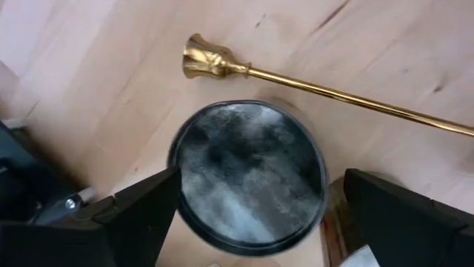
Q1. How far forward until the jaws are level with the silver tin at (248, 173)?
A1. 1.1 centimeters

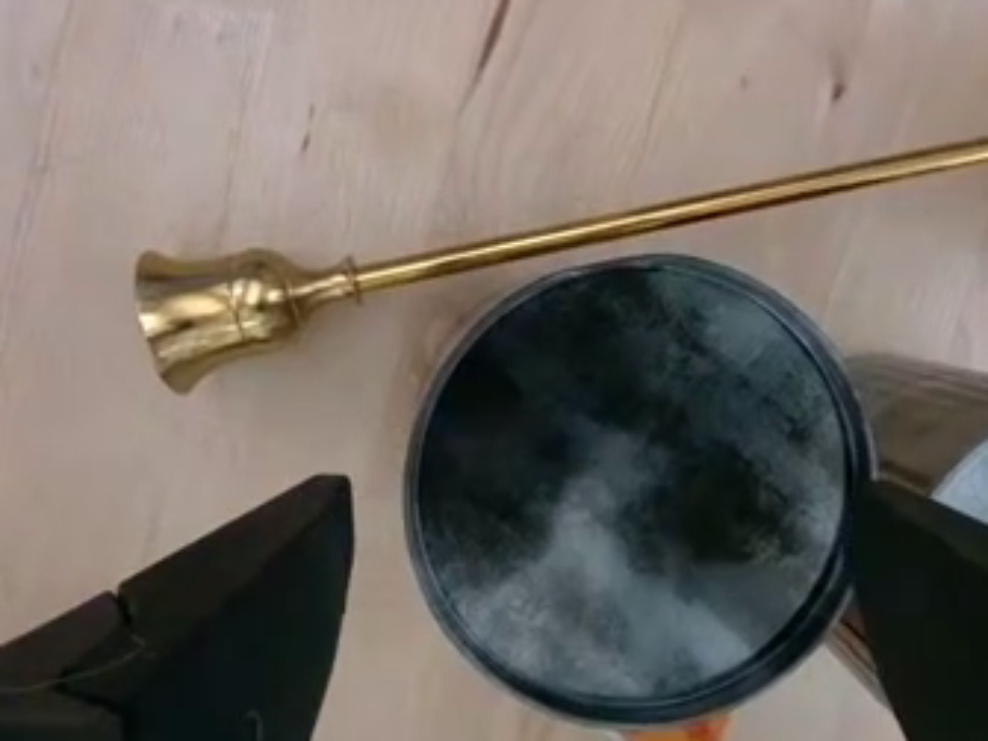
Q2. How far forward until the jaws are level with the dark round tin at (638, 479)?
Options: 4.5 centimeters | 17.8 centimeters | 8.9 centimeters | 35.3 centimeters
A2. 4.5 centimeters

